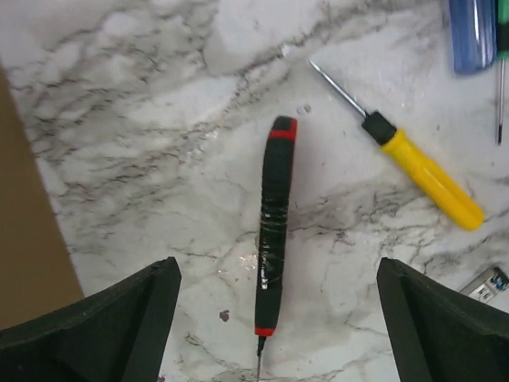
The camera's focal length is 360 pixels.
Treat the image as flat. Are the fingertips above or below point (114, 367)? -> Above.
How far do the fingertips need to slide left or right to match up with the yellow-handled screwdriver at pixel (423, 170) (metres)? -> Right 0.087 m.
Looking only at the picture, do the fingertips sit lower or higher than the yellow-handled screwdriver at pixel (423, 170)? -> Lower.
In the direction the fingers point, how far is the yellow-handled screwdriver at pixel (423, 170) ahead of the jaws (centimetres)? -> 8.4 cm.
